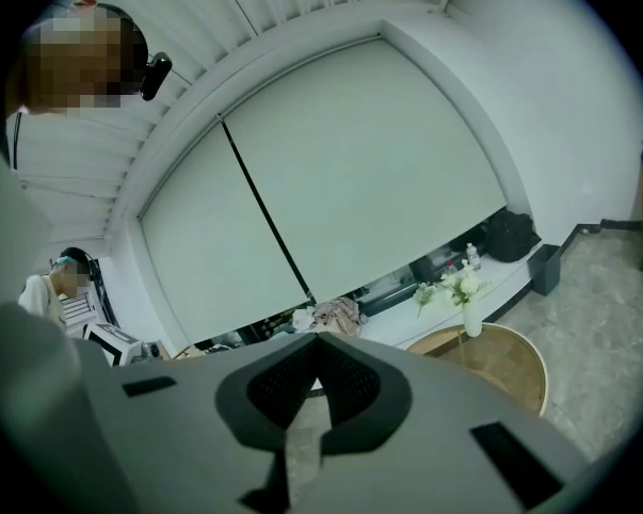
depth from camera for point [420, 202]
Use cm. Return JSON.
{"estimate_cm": 96.2}
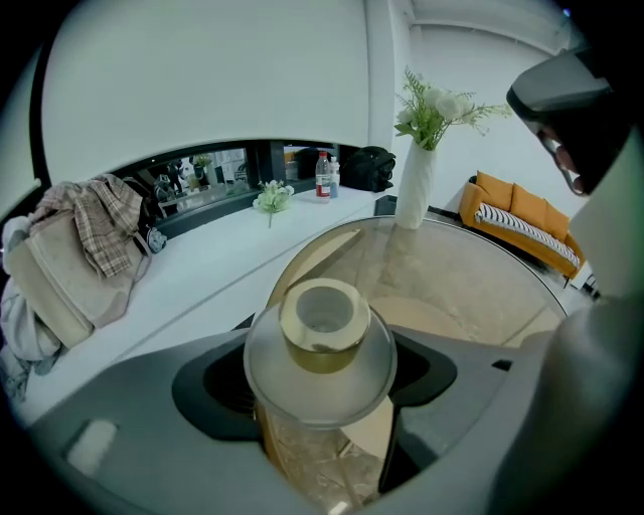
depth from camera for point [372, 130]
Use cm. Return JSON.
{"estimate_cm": 103.2}
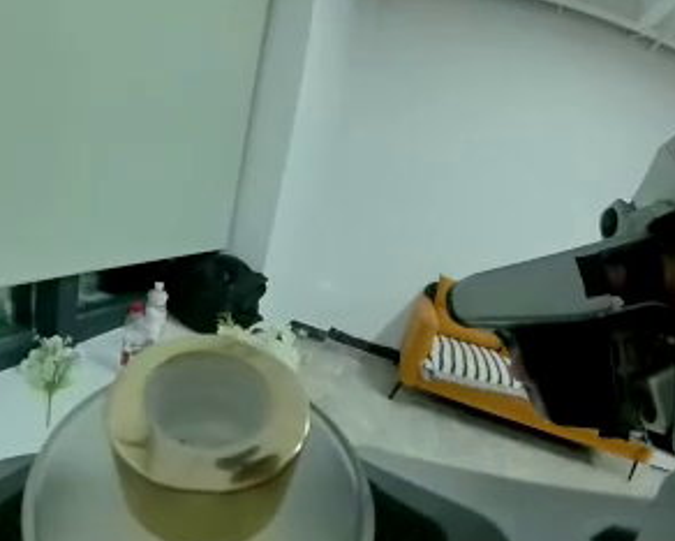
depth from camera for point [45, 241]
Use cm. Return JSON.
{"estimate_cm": 62.9}
